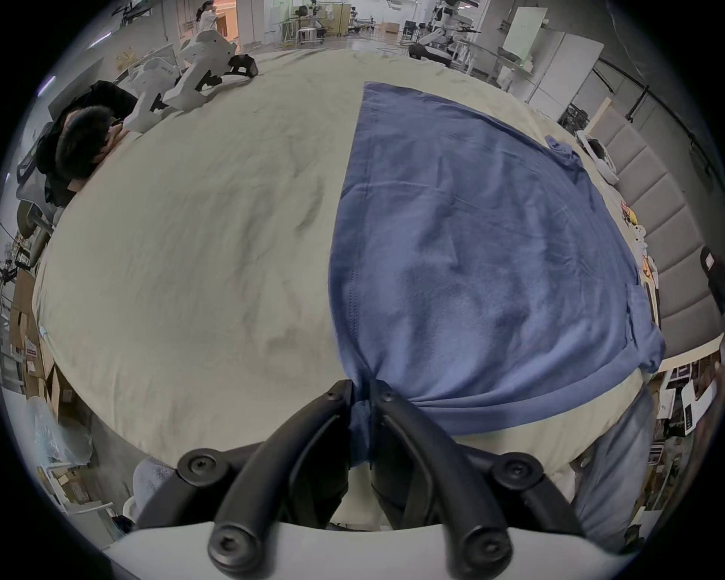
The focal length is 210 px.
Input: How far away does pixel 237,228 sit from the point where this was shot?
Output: 5.0 inches
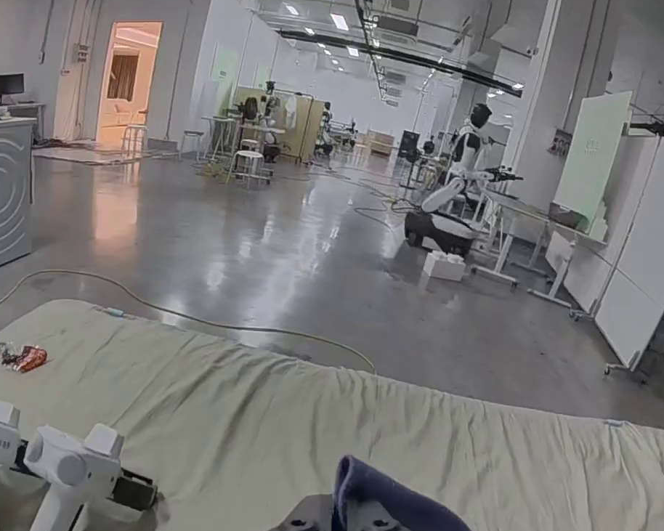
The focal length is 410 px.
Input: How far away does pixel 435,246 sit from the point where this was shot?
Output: 153.1 inches
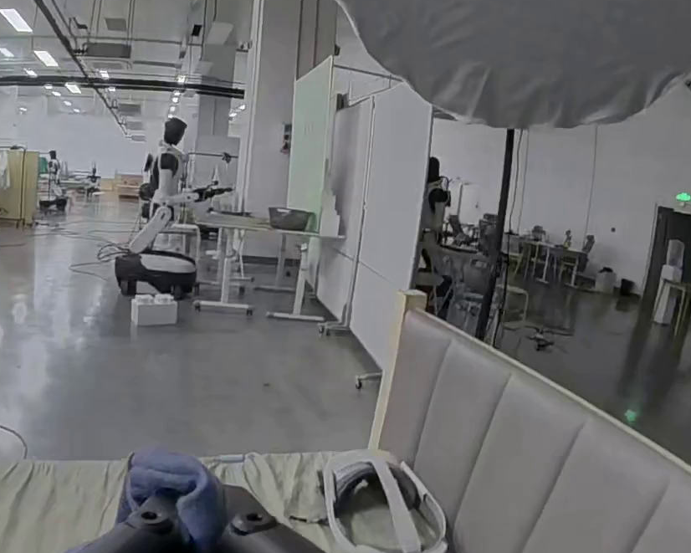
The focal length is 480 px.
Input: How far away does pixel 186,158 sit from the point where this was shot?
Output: 152.3 inches
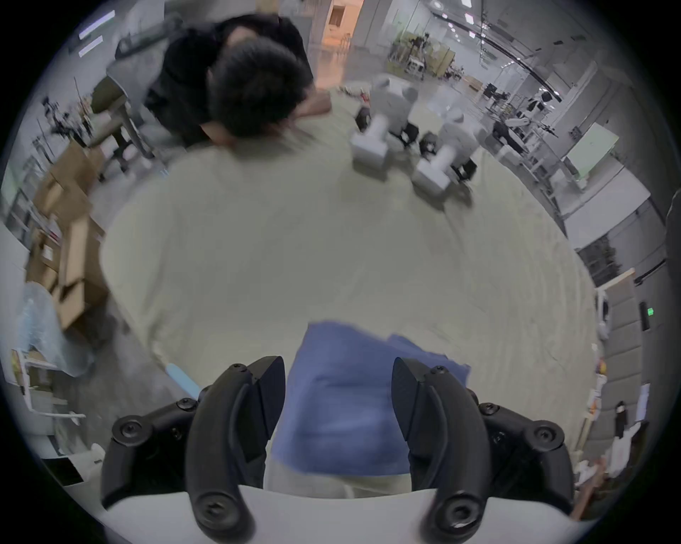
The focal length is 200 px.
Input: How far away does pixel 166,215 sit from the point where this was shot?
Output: 10.0 inches
